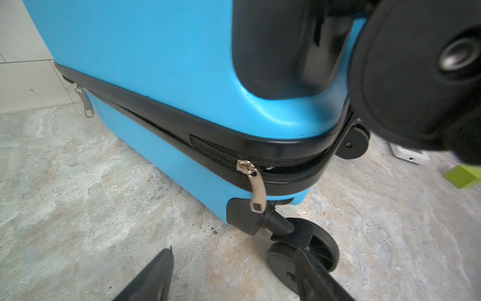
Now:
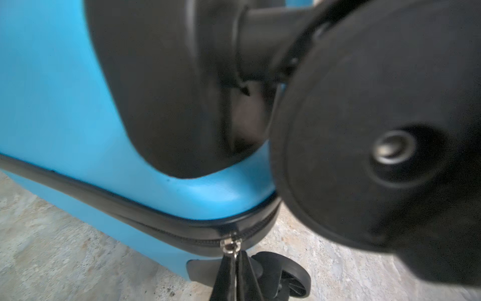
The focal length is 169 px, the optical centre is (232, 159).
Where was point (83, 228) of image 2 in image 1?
[148, 167]
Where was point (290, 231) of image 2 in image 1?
[334, 209]
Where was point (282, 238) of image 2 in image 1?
[324, 213]
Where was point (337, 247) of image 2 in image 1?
[388, 236]
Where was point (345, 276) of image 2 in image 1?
[395, 264]
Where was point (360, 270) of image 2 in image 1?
[416, 263]
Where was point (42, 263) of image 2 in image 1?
[119, 186]
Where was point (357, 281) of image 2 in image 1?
[409, 273]
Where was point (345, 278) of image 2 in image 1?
[394, 266]
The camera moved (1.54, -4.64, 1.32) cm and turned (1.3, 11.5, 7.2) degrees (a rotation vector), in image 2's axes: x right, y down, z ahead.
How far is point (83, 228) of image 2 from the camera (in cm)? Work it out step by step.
In image 1: (148, 167)
Lens distortion: small, but non-square pixels can throw off triangulation
Estimated depth ~ 22.2 cm
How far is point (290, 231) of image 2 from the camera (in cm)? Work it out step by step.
In image 1: (334, 209)
Lens distortion: small, but non-square pixels can throw off triangulation
Estimated depth ~ 26.2 cm
